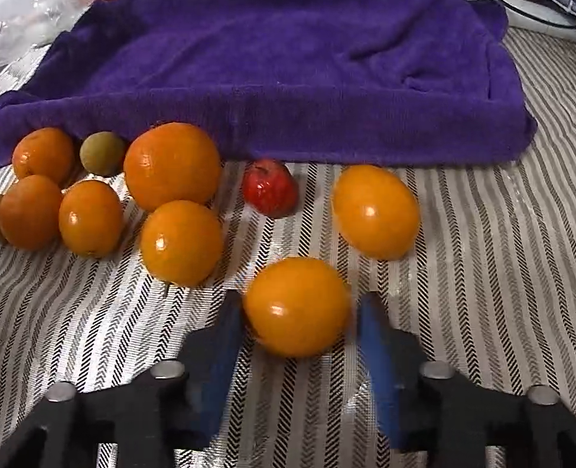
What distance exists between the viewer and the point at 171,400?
74 mm

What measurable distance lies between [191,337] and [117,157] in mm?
131

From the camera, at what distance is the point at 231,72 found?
228 mm

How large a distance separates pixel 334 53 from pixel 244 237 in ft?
0.506

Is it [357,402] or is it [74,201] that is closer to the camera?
[357,402]

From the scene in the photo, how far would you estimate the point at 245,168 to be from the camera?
0.178 metres

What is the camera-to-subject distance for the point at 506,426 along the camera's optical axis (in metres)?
0.062

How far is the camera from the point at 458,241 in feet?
0.461

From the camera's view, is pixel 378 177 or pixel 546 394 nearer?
pixel 546 394

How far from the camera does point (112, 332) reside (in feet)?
0.424

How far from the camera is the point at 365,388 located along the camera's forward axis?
0.365 ft

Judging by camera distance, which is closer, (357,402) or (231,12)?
(357,402)

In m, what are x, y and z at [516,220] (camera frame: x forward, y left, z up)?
(0.143, -0.104, 0.004)

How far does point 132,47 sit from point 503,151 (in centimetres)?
31.3

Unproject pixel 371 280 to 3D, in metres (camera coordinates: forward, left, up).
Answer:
(0.136, -0.032, -0.018)

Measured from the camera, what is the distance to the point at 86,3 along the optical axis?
316 mm

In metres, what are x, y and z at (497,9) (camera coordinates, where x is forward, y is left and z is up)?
(0.231, -0.180, 0.190)

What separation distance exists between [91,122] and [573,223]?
263 mm

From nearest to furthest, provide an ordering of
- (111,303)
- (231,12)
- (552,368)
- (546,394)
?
(546,394)
(552,368)
(111,303)
(231,12)

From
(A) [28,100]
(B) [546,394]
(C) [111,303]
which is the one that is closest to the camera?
(B) [546,394]

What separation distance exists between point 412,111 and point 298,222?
69 mm

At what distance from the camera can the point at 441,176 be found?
0.163m

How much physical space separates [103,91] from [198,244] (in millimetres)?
193
